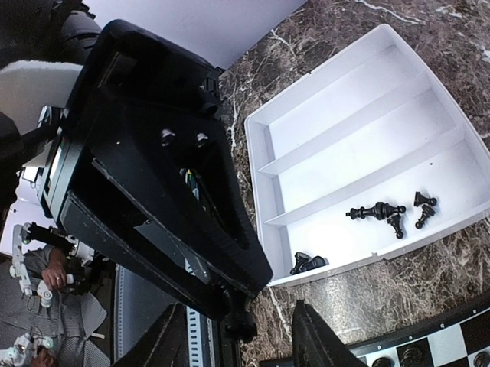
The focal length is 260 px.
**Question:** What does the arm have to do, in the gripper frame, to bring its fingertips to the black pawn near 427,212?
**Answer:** 18.0 centimeters to the right; 2.5 centimeters down; 11.2 centimeters forward

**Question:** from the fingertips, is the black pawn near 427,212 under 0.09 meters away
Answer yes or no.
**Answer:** no

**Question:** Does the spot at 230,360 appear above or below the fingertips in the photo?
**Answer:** below

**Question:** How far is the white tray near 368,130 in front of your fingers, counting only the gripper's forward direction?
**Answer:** 23.2 centimeters

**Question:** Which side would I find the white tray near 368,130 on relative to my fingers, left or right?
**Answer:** right

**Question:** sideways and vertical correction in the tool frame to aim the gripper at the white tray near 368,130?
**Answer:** 16.1 centimeters to the right; 2.1 centimeters up

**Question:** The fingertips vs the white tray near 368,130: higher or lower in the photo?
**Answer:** lower

